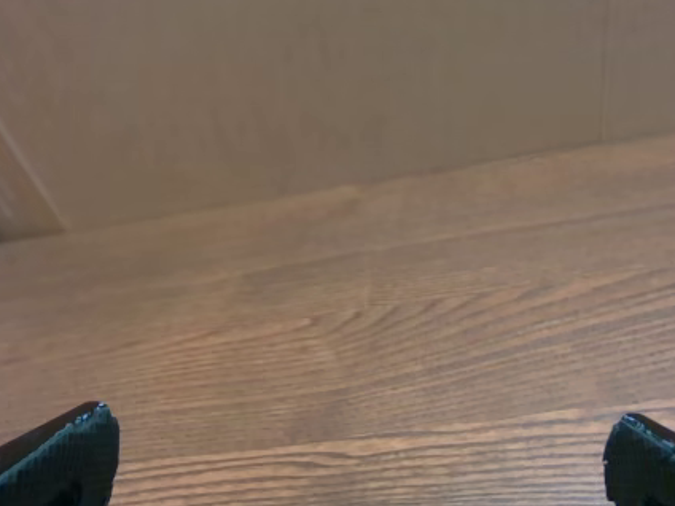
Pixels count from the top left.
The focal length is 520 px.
| range to the point at column 554, row 293 | 37 cm |
| the cardboard-coloured wall at column 335, row 73 depth estimate | 54 cm |
| extra depth of the point at column 83, row 85 over the point at column 413, row 398 | 25 cm |
| depth at the point at column 69, row 322 | 49 cm |
